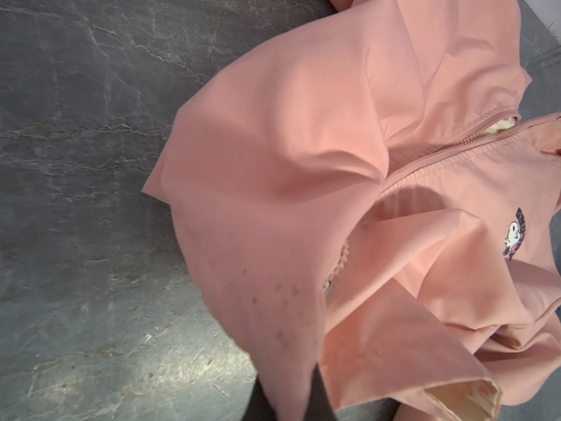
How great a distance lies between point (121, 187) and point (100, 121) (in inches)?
1.50

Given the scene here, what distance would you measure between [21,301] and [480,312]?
0.322 metres

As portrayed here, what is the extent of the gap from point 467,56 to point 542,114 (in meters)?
0.361

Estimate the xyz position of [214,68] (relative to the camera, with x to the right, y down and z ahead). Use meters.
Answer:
(-0.049, -0.098, 0.178)

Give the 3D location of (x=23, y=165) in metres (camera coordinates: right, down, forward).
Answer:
(-0.138, -0.022, 0.131)

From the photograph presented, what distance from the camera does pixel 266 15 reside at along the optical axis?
199 mm

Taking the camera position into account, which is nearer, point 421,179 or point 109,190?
point 109,190

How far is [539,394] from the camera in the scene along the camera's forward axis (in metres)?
0.410

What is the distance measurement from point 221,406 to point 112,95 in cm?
20.6

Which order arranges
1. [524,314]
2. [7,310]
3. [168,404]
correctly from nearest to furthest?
[7,310]
[168,404]
[524,314]

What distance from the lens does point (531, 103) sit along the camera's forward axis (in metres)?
0.436

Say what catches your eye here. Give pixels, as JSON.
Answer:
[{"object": "jacket", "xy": [306, 182]}]

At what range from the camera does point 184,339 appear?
0.538ft

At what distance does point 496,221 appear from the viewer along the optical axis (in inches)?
9.98

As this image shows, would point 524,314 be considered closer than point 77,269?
No

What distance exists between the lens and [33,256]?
13.2 centimetres

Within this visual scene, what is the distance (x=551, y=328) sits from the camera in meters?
0.275

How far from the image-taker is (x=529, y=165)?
283mm
